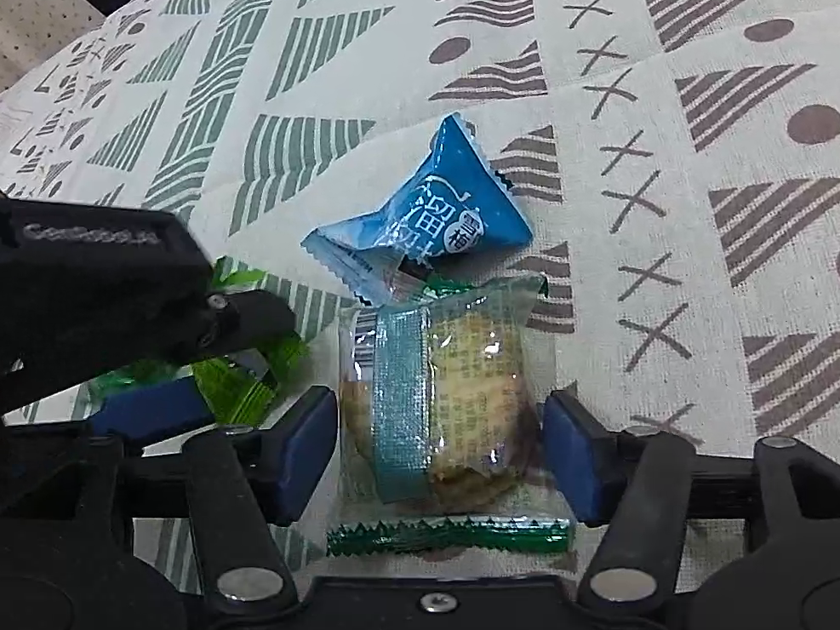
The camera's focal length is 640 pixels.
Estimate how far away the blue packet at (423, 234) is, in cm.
19.3
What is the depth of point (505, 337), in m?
0.137
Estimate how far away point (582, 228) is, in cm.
18.5
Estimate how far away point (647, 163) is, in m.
0.185
